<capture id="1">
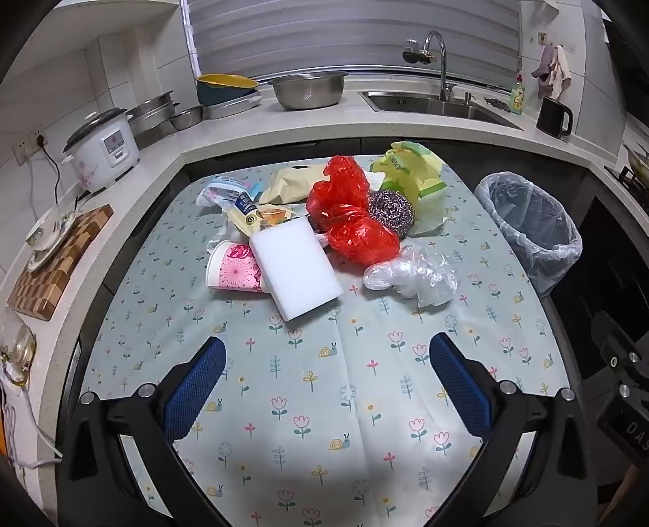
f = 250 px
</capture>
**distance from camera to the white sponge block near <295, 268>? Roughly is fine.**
26 centimetres

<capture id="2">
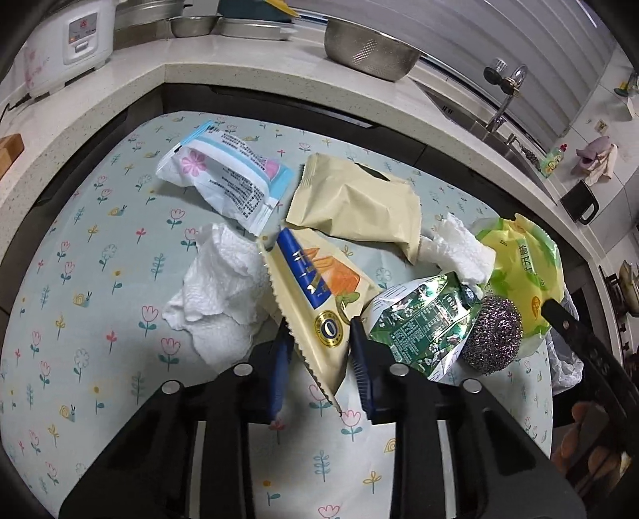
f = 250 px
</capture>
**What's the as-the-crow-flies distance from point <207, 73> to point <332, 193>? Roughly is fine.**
32 centimetres

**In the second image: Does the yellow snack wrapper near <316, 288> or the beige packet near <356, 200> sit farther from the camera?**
the beige packet

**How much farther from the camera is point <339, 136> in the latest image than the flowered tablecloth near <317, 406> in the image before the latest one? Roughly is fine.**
17 centimetres

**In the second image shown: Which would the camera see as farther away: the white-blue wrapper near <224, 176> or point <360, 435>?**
the white-blue wrapper near <224, 176>

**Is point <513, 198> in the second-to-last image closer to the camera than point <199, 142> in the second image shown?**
no

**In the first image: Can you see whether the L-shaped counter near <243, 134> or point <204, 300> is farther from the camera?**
the L-shaped counter near <243, 134>

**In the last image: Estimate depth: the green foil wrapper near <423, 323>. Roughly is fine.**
17 centimetres

